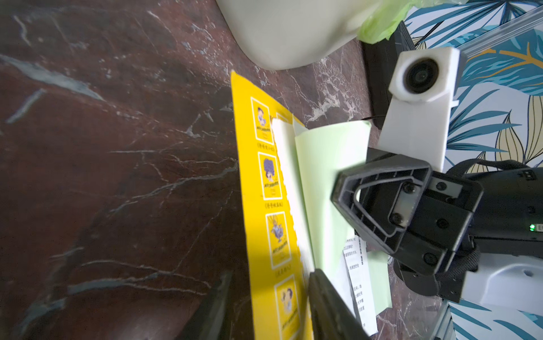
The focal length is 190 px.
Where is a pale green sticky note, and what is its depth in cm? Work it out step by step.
Pixel: (331, 146)
Endpoints: (313, 254), (334, 124)
Size in pixels = √((334 − 313)² + (254 − 124)²) = 132 px
Actual size ≈ 6.8 cm
Depth = focal length × actual size / size in pixels = 190 × 6.8 / 132 = 9.8 cm
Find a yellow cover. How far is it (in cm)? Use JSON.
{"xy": [276, 269], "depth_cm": 8.1}
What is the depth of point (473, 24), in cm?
56.7
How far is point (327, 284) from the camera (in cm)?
8.0
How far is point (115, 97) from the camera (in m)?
0.12
